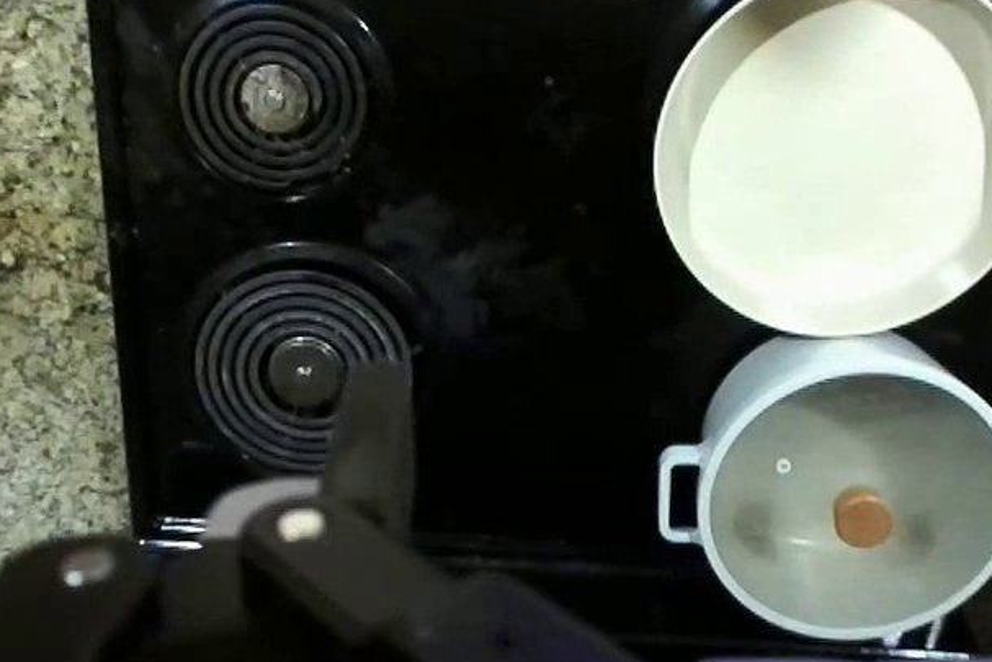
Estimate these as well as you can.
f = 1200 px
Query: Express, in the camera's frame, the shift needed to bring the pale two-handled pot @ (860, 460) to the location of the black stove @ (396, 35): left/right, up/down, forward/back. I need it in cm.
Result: left: 36.6 cm; up: 33.1 cm; back: 3.5 cm
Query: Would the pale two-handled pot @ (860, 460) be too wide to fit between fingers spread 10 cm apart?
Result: yes
